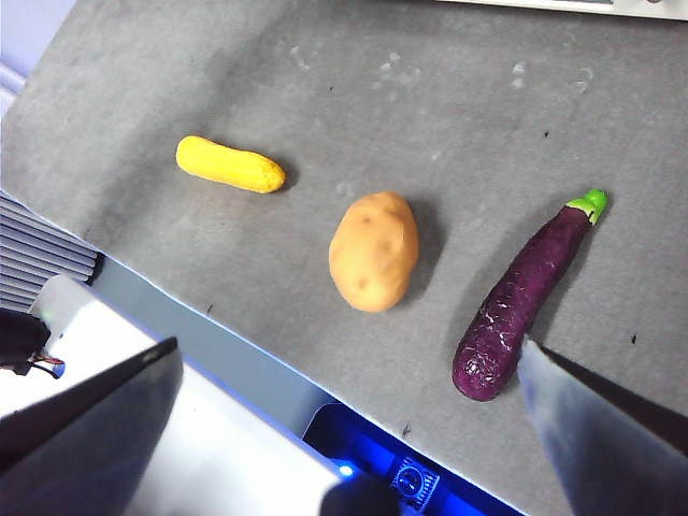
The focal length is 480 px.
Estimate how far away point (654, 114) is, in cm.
34.9
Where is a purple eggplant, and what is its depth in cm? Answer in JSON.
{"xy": [488, 352], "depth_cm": 31.0}
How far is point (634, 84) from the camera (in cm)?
36.2
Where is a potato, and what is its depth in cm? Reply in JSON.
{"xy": [373, 247], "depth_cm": 34.4}
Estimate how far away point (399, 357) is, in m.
0.370
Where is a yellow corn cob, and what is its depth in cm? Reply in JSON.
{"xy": [242, 169], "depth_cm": 45.7}
